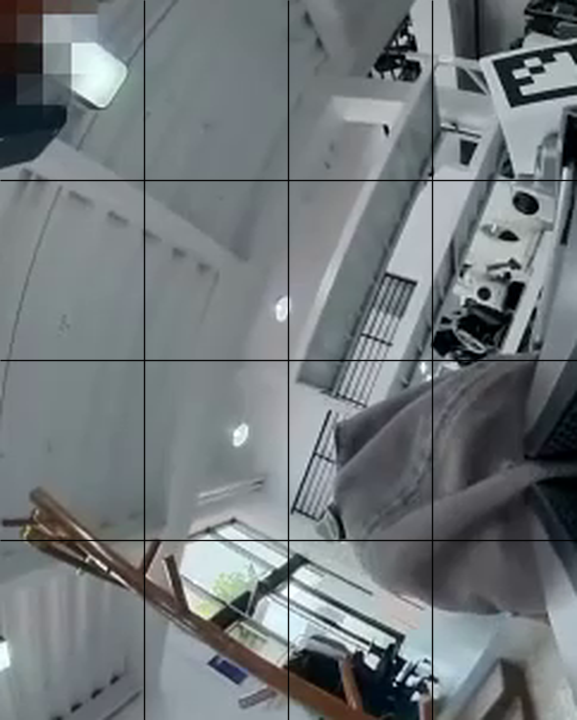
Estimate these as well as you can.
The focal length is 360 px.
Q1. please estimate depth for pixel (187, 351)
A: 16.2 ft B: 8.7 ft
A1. B

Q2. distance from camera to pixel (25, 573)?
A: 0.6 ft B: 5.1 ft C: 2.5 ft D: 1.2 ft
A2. B

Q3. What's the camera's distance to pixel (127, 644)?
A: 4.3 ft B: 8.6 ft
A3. B

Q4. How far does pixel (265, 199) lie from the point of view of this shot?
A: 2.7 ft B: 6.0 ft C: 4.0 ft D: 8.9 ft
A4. D

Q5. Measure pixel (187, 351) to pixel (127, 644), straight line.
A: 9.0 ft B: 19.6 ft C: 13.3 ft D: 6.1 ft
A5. A

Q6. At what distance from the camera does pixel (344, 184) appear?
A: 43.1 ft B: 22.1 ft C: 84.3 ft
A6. B

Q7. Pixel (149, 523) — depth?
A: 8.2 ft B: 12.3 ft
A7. A

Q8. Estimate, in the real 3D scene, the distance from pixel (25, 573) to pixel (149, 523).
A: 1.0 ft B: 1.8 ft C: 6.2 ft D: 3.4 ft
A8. D

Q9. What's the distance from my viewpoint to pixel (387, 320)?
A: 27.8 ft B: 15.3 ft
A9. A

